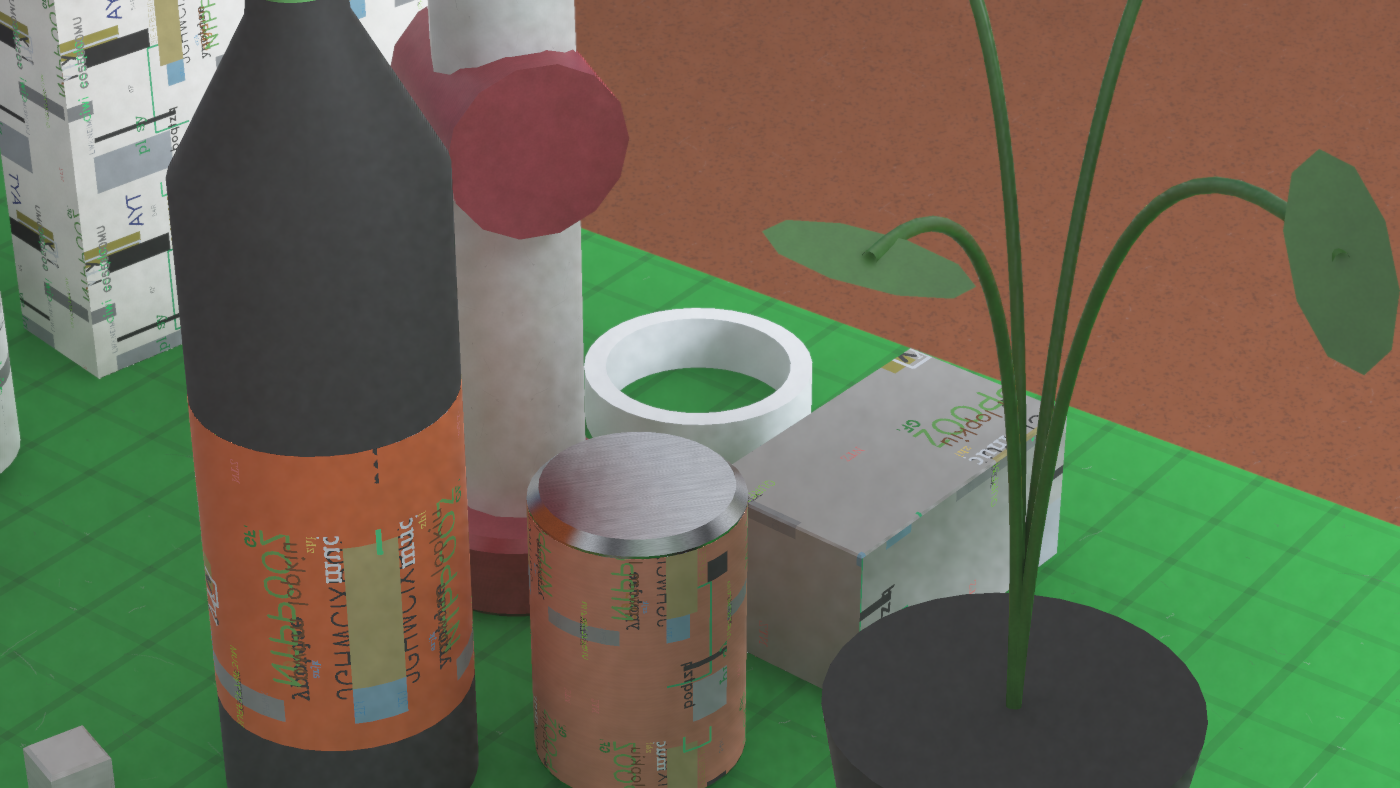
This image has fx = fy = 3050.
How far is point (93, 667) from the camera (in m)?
1.113
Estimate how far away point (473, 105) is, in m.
1.028
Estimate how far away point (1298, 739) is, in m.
1.077
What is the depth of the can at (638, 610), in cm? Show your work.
Physical span ≈ 7.2 cm
Endpoints: (530, 610), (746, 610)
Apparent span = 746 - 530 = 216 px
Depth = focal length * physical span / apparent span = 3050 * 7.2 / 216 = 101.7 cm
